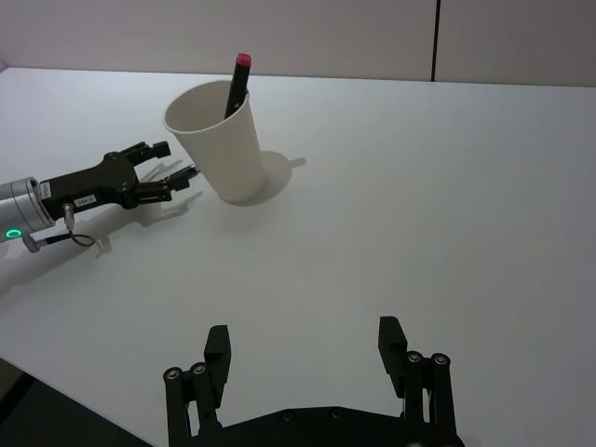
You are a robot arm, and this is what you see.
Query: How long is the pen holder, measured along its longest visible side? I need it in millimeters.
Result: 130
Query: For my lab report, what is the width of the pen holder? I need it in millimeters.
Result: 73
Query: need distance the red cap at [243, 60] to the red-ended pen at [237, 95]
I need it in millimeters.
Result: 34
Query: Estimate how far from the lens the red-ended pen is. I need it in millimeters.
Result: 358
